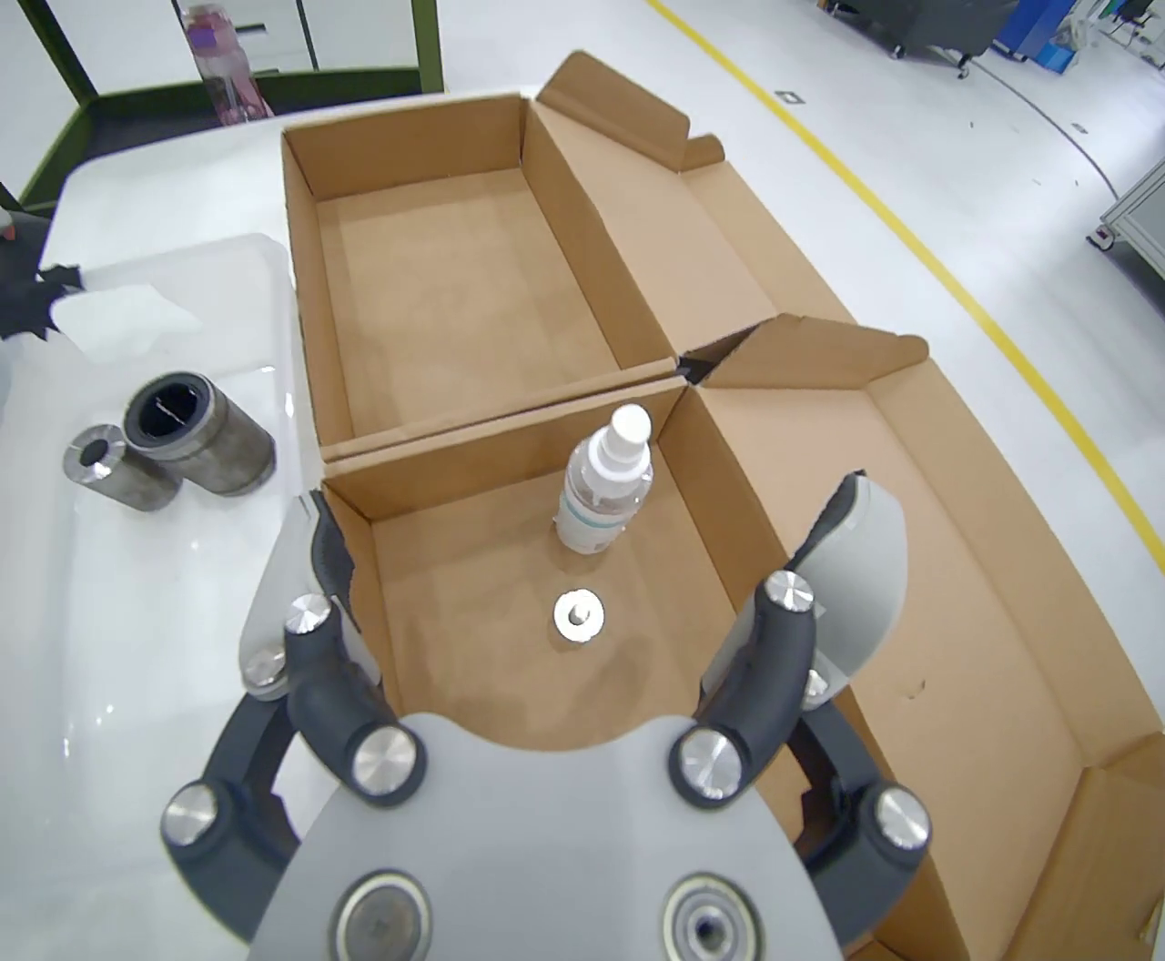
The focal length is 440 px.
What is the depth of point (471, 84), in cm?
165.3
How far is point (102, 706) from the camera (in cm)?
23.0
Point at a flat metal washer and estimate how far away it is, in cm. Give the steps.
Location: (580, 617)
Endpoints: (578, 589), (578, 643)
Apparent size = 643 − 589 = 54 px
True size ≈ 3.2 cm
Depth = focal length × true size / apparent size = 440 × 3.2 / 54 = 26.1 cm
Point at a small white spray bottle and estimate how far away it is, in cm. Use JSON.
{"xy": [603, 482], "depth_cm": 18.4}
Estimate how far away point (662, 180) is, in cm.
44.4
